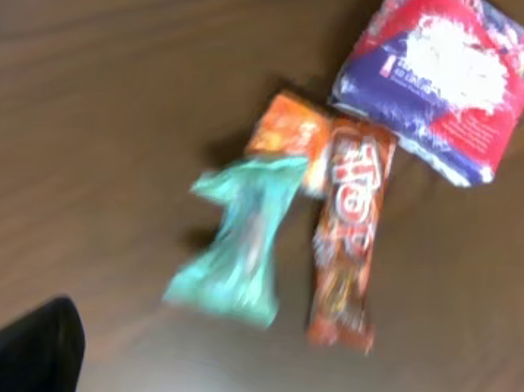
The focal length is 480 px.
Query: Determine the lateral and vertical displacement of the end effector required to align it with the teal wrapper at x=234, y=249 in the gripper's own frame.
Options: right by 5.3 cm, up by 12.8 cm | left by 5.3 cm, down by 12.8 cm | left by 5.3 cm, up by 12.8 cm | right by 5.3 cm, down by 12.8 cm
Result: left by 5.3 cm, down by 12.8 cm
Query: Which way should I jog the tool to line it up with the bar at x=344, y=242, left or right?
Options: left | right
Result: right
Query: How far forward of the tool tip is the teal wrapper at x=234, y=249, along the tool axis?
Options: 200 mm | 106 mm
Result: 200 mm
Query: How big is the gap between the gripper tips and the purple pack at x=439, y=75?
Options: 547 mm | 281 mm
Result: 281 mm
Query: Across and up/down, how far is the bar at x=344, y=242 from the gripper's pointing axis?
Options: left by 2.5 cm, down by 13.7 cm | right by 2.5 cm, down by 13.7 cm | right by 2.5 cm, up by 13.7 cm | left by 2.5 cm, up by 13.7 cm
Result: right by 2.5 cm, down by 13.7 cm
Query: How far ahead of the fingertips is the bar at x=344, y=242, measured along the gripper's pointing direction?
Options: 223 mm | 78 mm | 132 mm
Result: 223 mm
